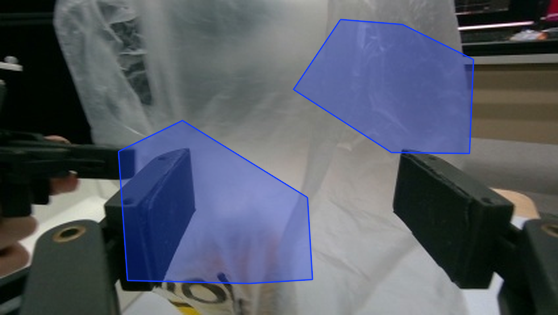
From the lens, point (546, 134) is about 124.9cm away.
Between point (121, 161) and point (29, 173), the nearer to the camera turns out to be point (29, 173).
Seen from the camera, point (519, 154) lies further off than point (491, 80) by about 58.2cm.
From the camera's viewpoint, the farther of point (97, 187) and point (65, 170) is point (97, 187).
